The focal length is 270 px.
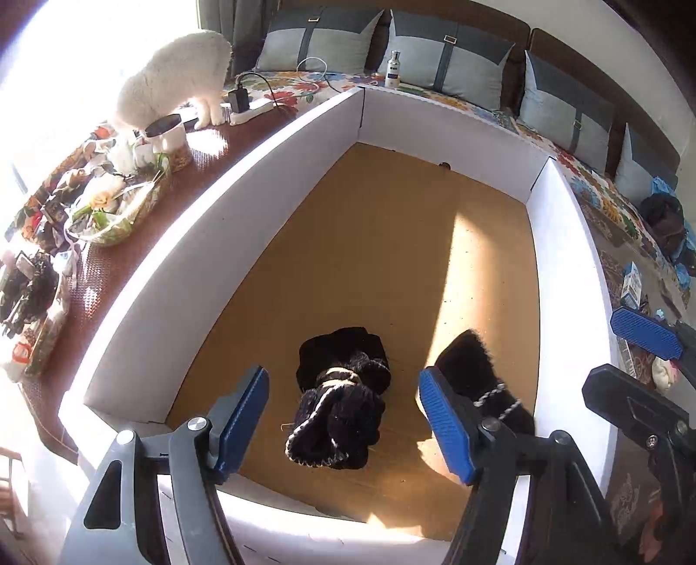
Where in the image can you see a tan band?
[337, 382]

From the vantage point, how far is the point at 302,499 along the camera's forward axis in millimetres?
146

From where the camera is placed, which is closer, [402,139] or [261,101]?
[402,139]

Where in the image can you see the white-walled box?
(570, 244)

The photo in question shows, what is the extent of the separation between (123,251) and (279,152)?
0.34m

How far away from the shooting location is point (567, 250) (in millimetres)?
194

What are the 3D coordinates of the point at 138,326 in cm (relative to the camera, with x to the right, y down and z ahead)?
(-11.7, 1.4, 12.2)

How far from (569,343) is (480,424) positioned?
0.17 m

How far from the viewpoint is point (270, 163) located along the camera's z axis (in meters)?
0.19

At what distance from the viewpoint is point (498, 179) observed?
1.003 ft

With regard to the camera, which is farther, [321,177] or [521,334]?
[321,177]

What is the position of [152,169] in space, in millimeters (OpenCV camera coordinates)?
(-358, -252, 370)

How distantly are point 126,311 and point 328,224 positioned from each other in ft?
0.67

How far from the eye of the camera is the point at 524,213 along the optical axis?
1.018ft

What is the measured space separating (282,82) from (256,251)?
1007 mm

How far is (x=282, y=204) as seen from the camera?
0.24m

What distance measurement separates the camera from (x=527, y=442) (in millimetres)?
62

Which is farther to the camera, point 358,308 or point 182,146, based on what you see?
point 182,146

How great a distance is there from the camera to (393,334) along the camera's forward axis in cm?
21.2
